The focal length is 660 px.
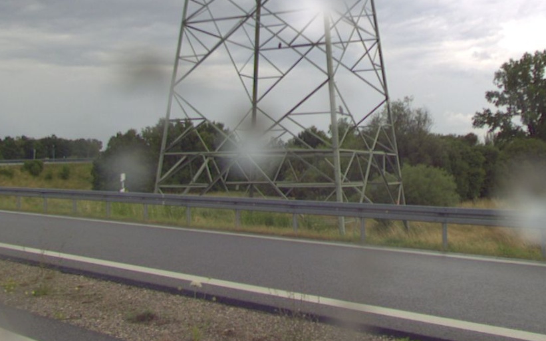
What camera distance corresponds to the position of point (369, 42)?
122 ft

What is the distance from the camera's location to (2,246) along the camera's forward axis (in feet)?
40.5

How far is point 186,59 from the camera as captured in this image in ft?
109

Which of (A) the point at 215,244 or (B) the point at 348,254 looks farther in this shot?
(A) the point at 215,244

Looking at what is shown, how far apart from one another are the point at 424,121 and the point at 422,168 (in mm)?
7158

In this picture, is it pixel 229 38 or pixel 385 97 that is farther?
pixel 385 97

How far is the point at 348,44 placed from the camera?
31.9 metres

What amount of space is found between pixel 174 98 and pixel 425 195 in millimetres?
26444

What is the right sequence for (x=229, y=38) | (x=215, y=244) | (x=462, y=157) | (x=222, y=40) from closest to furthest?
(x=215, y=244)
(x=229, y=38)
(x=222, y=40)
(x=462, y=157)

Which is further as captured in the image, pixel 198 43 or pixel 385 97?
pixel 385 97

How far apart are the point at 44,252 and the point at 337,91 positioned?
2029cm

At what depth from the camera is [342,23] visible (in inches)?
1484

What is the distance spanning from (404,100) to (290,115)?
34200mm

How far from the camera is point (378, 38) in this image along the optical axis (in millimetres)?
36788

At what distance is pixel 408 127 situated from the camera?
60.7 m

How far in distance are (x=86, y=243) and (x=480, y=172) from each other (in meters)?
69.5

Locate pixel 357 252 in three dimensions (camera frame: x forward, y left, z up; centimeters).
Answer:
(1200, -154, -145)

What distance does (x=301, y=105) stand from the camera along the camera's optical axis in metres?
29.9

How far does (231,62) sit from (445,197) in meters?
22.5

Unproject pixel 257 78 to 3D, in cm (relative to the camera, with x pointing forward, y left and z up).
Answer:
(4062, 97, 551)

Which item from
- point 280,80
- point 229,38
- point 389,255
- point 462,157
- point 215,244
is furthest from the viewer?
point 462,157

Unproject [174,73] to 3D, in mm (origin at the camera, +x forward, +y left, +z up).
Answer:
(33182, 4885, 4711)

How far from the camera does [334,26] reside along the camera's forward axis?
30.6 metres
